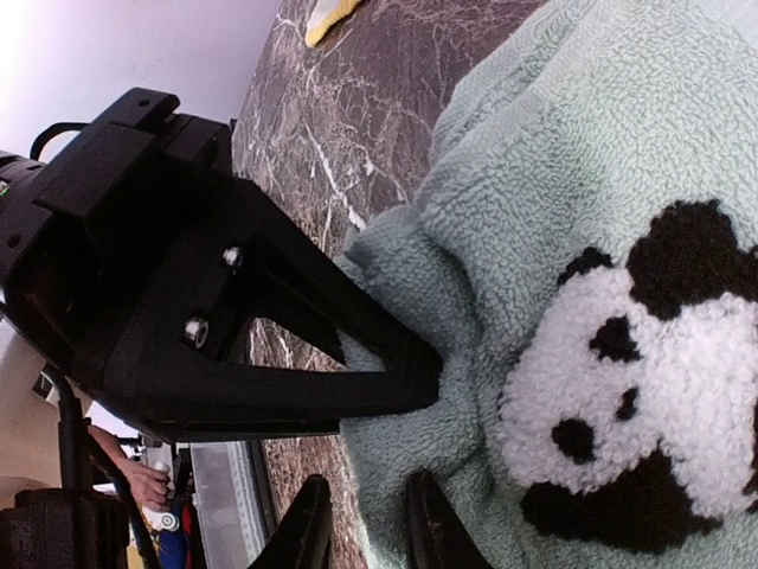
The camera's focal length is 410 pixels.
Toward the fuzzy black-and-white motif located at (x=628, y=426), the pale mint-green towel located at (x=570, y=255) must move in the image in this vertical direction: down.
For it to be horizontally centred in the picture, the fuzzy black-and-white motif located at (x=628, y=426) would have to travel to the left.
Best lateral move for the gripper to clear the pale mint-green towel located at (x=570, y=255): left.
